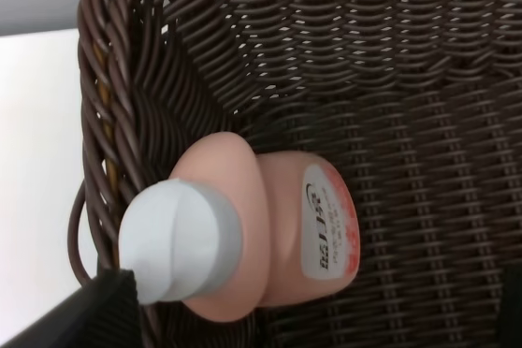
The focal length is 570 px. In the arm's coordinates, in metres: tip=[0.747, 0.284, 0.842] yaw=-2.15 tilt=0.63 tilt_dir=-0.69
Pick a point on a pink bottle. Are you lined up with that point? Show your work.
Pink bottle: at (279, 241)
Spot straight below the gripper: (299, 282)
Offset right in the image ≈ -0.008 m
Offset up in the image ≈ 0.012 m
Image right, in the arm's axes = (cos(yaw), sin(yaw)) = (cos(-2.15), sin(-2.15)) = (-0.547, -0.837)
Image up, in the arm's axes = (-sin(yaw), cos(yaw)) = (0.837, -0.547)
Move = offset right × image right + offset up × image up = -0.008 × (-0.547, -0.837) + 0.012 × (0.837, -0.547) = (0.014, 0.000) m
New position = tip + move = (0.747, 0.284) + (0.014, 0.000) = (0.761, 0.284) m
Length of the move = √(0.014² + 0.000²) = 0.014 m
Lined up (within 0.02 m)? 0.014 < 0.02, so yes
